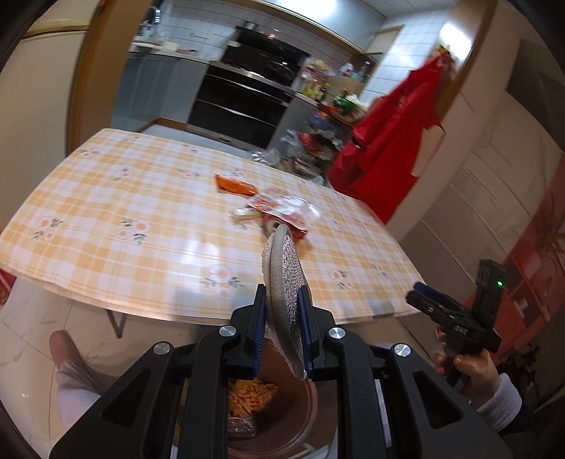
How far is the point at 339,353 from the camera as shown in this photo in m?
0.068

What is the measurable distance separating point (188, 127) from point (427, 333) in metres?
2.701

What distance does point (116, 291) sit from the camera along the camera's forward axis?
23.1cm

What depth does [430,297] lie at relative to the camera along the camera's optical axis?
0.916ft

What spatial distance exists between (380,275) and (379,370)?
58.5cm

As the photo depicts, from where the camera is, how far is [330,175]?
124.1 centimetres

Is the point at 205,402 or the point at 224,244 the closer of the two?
the point at 205,402

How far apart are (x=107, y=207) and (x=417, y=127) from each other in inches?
44.33

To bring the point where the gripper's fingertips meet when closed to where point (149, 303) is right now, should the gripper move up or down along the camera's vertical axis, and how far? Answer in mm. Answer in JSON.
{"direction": "down", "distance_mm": 60}

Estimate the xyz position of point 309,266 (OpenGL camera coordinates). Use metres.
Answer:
(0.061, -0.067, -0.468)

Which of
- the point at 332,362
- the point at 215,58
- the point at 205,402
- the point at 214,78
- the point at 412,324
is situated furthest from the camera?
the point at 215,58

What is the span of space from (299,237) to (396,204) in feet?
2.280

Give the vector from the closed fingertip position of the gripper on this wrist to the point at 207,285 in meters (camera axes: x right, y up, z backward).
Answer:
(-0.115, -0.044, -0.187)

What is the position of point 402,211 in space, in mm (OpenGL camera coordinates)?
(686, 134, -1091)

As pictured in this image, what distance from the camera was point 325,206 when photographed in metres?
0.741

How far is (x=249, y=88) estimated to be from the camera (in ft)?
5.582

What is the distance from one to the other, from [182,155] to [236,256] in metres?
0.388

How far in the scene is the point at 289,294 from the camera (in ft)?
0.356

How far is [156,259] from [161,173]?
0.874 feet

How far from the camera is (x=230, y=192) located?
53.6cm

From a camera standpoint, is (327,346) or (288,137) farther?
(288,137)

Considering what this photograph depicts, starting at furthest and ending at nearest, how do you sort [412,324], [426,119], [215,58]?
[215,58] > [412,324] > [426,119]

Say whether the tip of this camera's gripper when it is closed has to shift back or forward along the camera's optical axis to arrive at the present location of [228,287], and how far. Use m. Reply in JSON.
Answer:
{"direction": "forward", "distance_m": 0.205}

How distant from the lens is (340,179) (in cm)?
113.0

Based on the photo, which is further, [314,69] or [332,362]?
[314,69]

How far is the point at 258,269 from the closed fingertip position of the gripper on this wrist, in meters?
0.267

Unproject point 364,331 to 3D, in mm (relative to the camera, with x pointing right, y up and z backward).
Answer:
(454, -527, -1043)
